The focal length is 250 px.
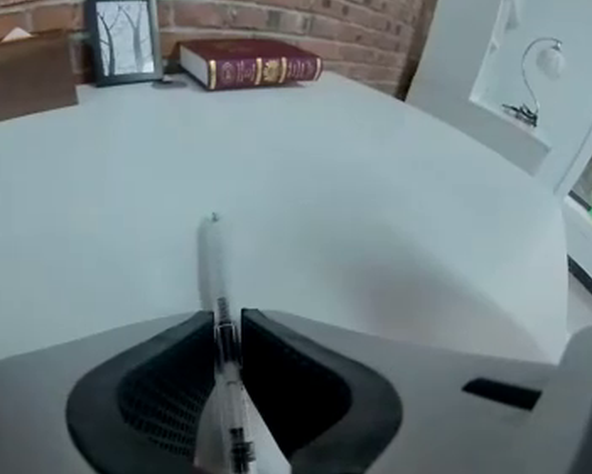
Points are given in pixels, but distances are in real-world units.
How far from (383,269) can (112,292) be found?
17.2cm

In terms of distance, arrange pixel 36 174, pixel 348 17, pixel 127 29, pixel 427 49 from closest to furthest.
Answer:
1. pixel 36 174
2. pixel 127 29
3. pixel 348 17
4. pixel 427 49

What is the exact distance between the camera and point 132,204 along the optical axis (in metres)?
0.15

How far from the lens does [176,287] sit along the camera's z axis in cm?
13.1

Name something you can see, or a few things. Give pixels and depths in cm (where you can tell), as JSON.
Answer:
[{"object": "clear pen", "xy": [216, 265]}, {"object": "red book", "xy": [248, 63], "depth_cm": 32.0}]

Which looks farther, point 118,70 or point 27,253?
point 118,70

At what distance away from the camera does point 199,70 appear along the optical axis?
0.31m

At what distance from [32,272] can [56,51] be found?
27.1 cm

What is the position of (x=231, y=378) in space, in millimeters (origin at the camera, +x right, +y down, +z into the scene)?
(-26, 65, 109)

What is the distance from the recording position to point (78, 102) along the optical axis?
220mm

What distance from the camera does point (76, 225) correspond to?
13.0cm

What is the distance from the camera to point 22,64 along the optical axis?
137 millimetres

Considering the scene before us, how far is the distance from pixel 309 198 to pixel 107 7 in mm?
418

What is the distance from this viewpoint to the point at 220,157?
0.721 ft

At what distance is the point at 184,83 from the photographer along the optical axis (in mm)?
338

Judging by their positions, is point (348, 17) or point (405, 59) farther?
point (405, 59)

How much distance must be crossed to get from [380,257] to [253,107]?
0.26 metres

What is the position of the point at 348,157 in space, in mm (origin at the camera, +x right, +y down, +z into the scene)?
(61, -86, 281)
